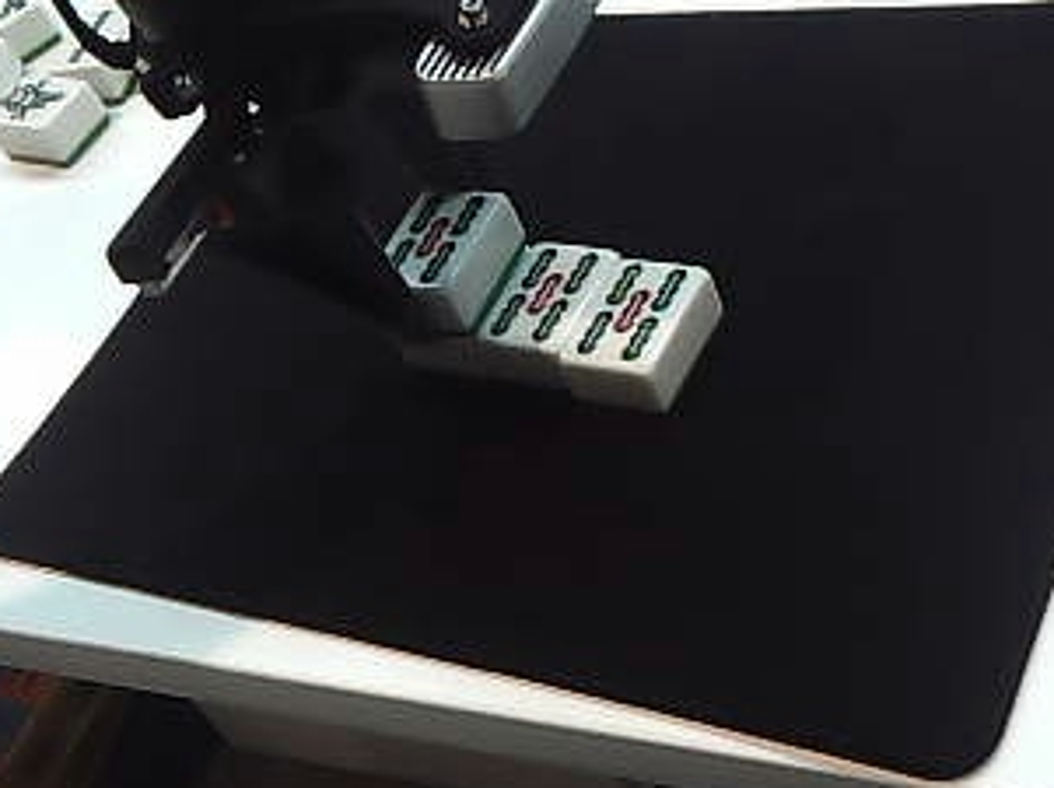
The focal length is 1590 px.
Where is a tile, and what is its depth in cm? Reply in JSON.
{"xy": [449, 250], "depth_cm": 48.8}
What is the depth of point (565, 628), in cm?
44.1
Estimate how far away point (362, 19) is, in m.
0.40
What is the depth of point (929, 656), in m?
0.39
